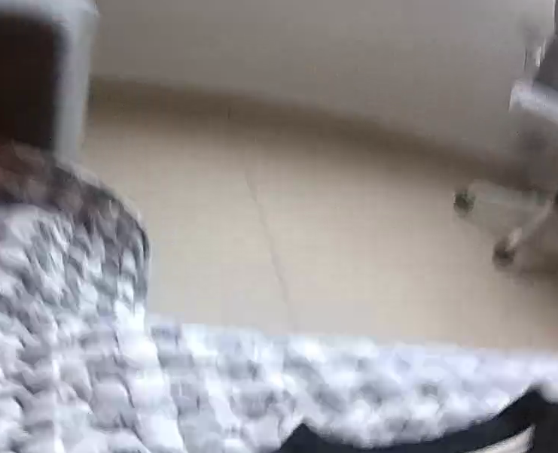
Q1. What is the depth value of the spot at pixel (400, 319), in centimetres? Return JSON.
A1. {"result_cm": 112.5}

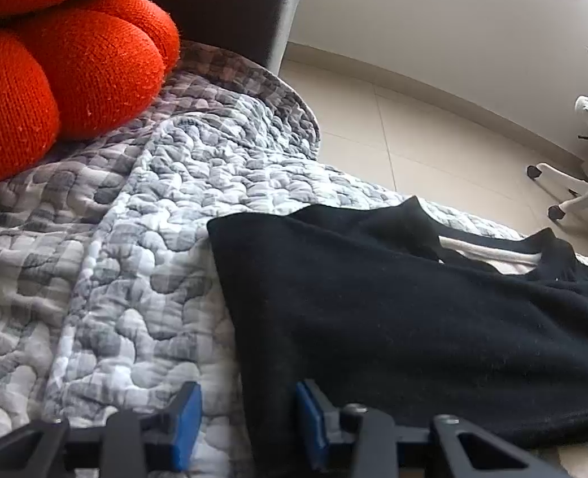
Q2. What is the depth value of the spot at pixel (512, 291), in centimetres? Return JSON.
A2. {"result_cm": 24.8}

